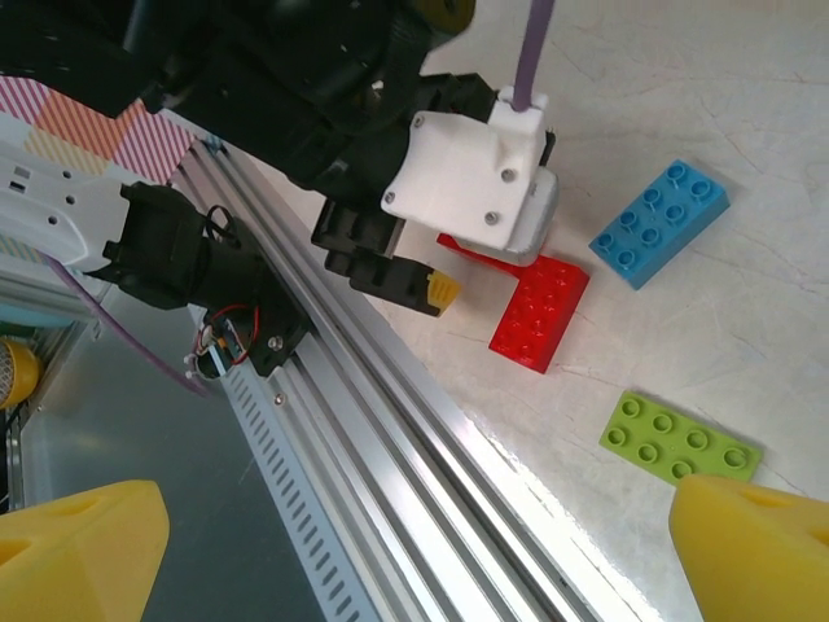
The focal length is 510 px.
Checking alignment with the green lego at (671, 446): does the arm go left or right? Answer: Right.
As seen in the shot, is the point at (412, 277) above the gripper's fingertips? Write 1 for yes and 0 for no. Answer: 1.
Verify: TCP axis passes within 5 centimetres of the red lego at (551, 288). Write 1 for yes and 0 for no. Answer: 0
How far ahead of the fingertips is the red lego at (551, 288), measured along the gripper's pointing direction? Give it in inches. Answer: Roughly 7.9 inches.
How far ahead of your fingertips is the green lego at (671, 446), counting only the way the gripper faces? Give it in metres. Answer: Roughly 0.120 metres.
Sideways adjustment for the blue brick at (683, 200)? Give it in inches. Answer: Right: 5.4 inches.
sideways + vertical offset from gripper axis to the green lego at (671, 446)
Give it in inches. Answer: Right: 4.8 inches, down: 3.6 inches.
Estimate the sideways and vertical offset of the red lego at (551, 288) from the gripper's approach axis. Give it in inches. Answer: Right: 3.1 inches, down: 1.7 inches.
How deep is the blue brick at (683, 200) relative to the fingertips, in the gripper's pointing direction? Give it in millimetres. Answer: Roughly 191 millimetres.
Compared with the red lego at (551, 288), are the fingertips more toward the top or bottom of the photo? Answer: Bottom.
